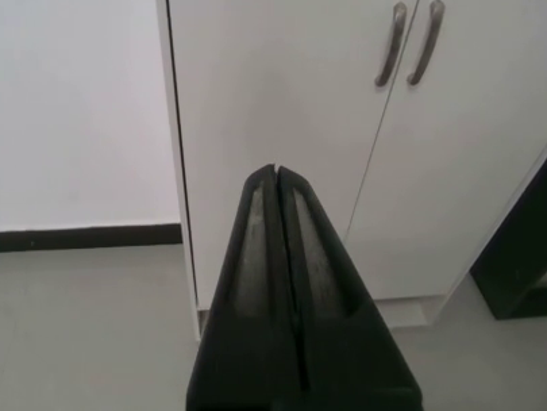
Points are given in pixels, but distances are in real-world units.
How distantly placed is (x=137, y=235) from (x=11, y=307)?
0.29 m

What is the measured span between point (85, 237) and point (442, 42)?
801mm

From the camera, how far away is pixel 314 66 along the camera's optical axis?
0.44 metres

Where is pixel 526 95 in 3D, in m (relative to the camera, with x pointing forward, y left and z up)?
(0.517, -0.280, 0.123)

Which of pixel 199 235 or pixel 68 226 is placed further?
pixel 68 226

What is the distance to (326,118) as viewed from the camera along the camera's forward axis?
0.49 meters

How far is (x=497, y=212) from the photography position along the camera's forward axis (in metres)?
0.67

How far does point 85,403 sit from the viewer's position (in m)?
0.77

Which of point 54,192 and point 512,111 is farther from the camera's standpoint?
point 54,192

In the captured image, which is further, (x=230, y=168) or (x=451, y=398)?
(x=451, y=398)

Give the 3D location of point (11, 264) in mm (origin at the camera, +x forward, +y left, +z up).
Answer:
(936, 575, -129)

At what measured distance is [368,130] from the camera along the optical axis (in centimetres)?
51.6

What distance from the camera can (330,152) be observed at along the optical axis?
0.53 meters

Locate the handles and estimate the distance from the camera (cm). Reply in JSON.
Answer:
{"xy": [427, 43], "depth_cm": 43.8}

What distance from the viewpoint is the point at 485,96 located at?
509 mm

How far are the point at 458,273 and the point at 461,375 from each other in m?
0.23

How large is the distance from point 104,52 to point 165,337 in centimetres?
53.7

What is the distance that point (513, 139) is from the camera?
56.9cm
